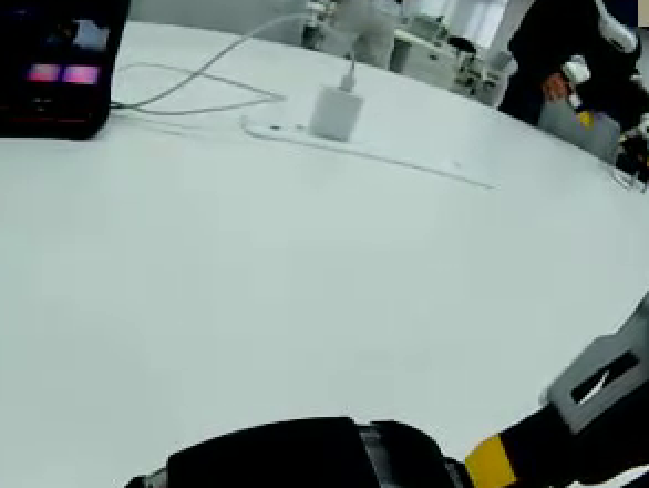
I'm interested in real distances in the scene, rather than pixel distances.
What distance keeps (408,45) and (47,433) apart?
324.0 cm

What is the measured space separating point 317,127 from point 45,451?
400 millimetres

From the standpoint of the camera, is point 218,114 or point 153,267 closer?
point 153,267

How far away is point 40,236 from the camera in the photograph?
0.225 m

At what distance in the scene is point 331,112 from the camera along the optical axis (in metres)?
0.464

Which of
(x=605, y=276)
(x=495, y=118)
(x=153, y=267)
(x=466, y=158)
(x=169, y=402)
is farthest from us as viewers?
(x=495, y=118)

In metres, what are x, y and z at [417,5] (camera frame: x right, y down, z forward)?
(1.322, -3.428, 5.982)

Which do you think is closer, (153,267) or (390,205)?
(153,267)

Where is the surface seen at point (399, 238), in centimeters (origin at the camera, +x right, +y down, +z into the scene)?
(5.6, -0.5, 34.5)

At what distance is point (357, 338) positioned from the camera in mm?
238

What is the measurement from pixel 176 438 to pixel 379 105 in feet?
2.101

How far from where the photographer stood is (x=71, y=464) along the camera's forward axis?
0.430ft

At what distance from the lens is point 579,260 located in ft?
1.493

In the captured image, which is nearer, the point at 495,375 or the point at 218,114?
the point at 495,375

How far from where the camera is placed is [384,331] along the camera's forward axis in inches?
9.78

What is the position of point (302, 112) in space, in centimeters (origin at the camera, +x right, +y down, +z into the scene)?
(-2.6, -15.8, 54.4)

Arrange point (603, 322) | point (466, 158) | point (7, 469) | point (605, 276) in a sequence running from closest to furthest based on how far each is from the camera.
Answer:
point (7, 469)
point (603, 322)
point (605, 276)
point (466, 158)

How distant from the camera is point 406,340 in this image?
0.813 ft

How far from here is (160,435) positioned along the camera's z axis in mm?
154

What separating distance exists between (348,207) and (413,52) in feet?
9.797

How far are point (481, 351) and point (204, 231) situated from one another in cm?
18.0

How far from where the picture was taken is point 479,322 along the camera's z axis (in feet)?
0.940

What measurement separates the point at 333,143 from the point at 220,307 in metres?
0.292
